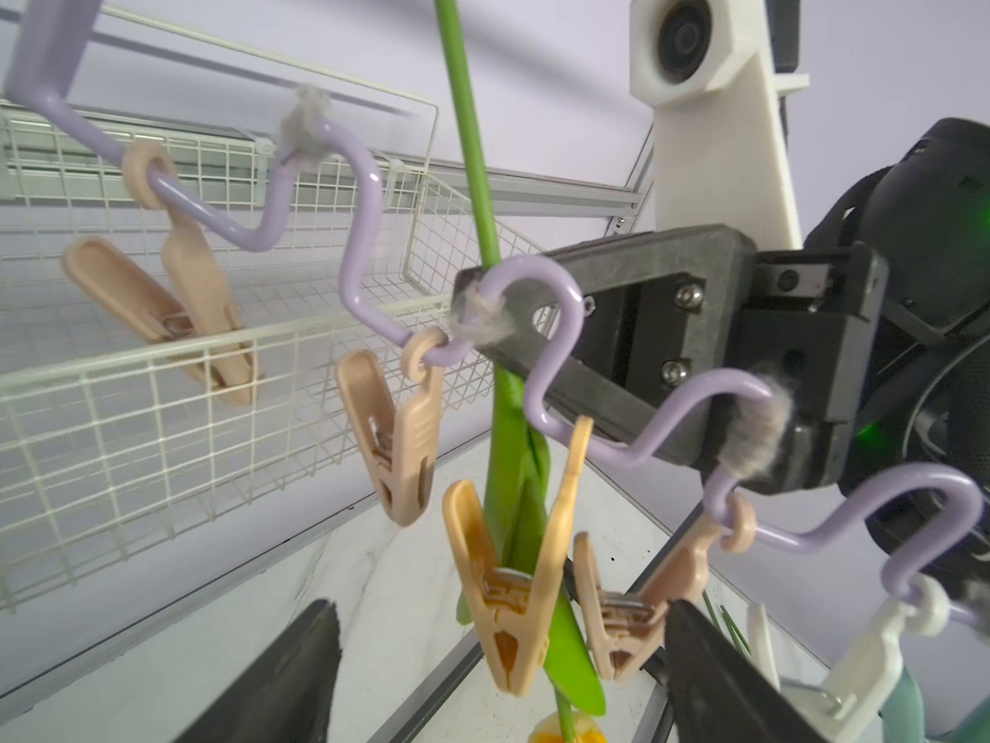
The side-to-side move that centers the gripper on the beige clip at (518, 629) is 0.003 m right.
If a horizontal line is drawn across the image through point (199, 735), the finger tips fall above it.
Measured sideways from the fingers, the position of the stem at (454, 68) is 0.011 m left.
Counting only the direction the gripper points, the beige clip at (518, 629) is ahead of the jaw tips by 0.008 m.
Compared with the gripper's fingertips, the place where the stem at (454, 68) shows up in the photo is higher.
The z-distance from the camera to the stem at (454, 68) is 0.090 m.
